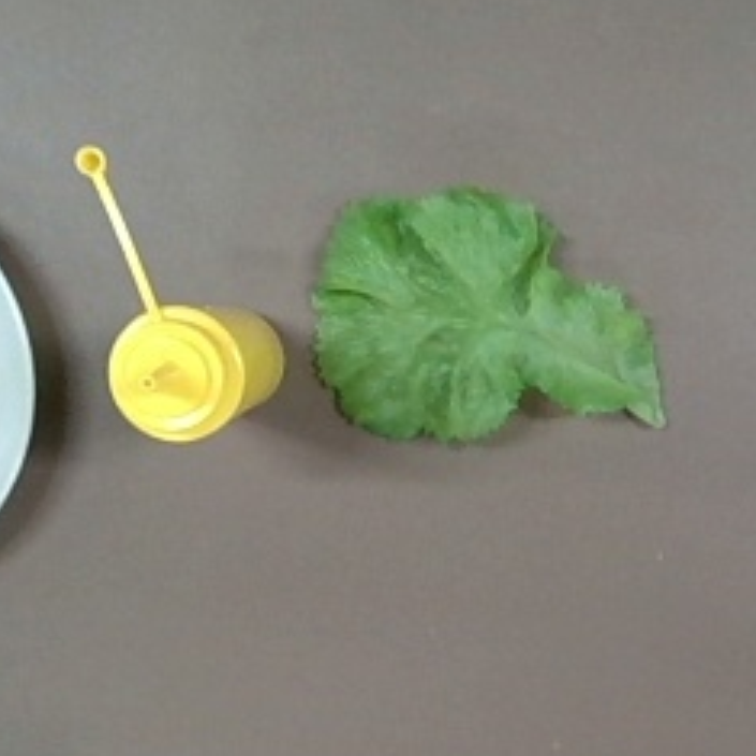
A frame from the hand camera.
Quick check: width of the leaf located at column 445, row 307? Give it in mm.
143 mm wide.

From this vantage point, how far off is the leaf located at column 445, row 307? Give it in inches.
It's about 22.3 in away.

